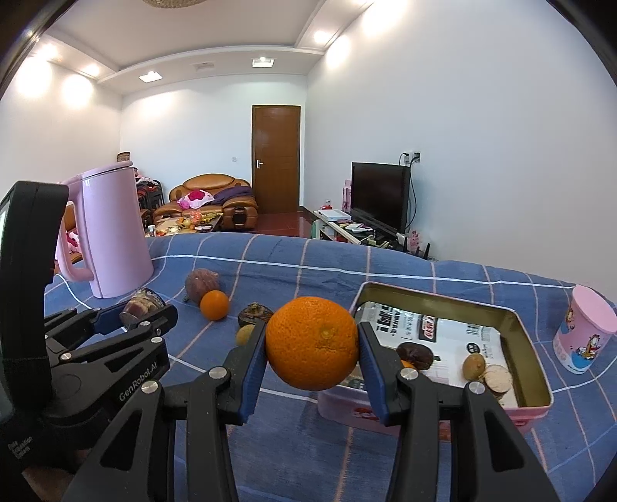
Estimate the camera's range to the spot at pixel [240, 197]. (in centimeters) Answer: 336.3 cm.
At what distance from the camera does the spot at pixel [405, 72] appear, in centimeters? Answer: 124.6 cm.
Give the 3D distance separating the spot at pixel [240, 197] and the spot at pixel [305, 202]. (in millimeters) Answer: 1329 mm.
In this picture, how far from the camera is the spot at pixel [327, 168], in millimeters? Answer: 3079 mm.
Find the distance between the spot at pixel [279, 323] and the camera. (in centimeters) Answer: 10.3 cm.
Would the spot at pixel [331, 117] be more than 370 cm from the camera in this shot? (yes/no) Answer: No.
